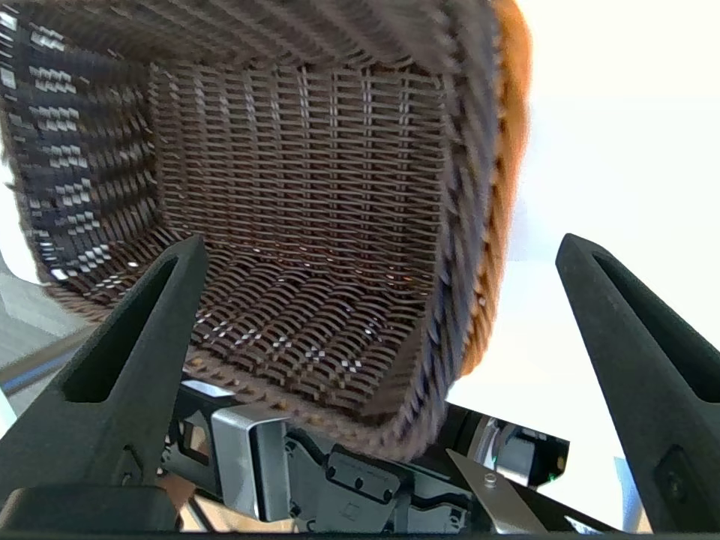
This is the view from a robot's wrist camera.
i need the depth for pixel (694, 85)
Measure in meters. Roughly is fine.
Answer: Close to 0.28 m.
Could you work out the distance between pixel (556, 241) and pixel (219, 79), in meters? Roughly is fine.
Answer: About 0.27 m apart.
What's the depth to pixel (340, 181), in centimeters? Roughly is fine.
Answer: The camera is 35 cm from pixel (340, 181).
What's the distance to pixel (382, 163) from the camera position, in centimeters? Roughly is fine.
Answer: It's 33 cm away.
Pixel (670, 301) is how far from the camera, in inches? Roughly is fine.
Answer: Approximately 12 in.
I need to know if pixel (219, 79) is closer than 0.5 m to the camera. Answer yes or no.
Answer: yes
